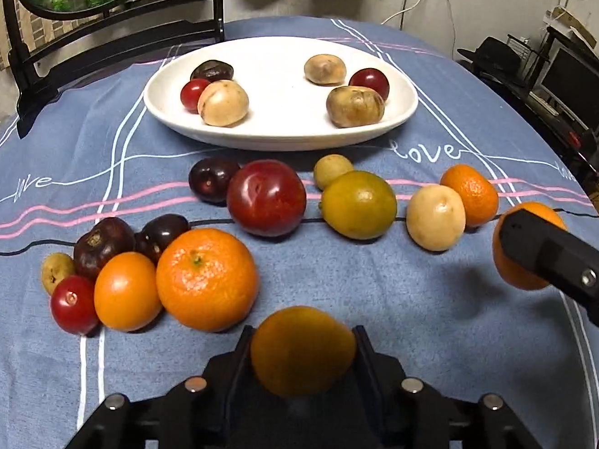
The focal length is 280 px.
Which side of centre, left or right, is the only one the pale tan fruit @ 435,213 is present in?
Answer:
right
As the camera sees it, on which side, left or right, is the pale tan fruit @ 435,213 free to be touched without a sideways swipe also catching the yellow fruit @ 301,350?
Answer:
right
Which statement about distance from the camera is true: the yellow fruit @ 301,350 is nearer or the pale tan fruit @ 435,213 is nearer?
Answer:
the yellow fruit is nearer
